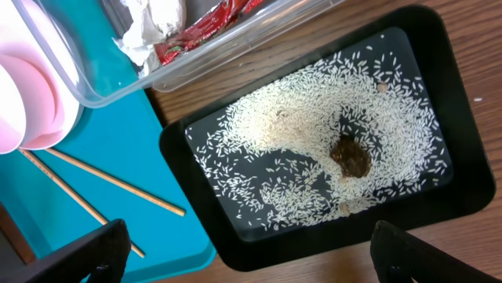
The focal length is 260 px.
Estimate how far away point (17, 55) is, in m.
0.317
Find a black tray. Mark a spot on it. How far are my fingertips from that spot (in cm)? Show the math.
Where the fingertips would meet: pixel (248, 234), depth ≈ 9.5 cm
Black tray: pixel (447, 203), depth ≈ 24.9 cm
Ahead = object depth − fingertip depth = 24.9 − 9.5 = 15.4 cm
Right of the fingertips ≈ 19.7 cm
Down from the fingertips ≈ 2.7 cm
Total distance = √(ahead² + right² + down²) = √(15.4² + 19.7² + 2.7²) = 25.2 cm
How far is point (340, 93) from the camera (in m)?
0.253
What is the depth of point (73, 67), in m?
0.196
